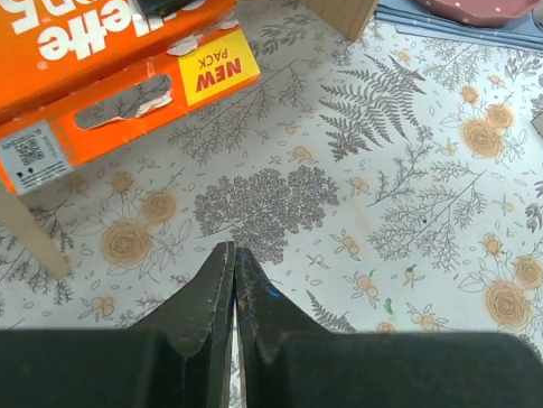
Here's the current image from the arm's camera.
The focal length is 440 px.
- If you measured from the camera, would the surface at (438, 63) or the surface at (102, 31) be closer?
- the surface at (102, 31)
- does the surface at (471, 100) sit further than 8 inches away from the lens
Yes or no?
- yes
- Less than 3 inches between the lens and the surface at (12, 151)? Yes or no?
- no
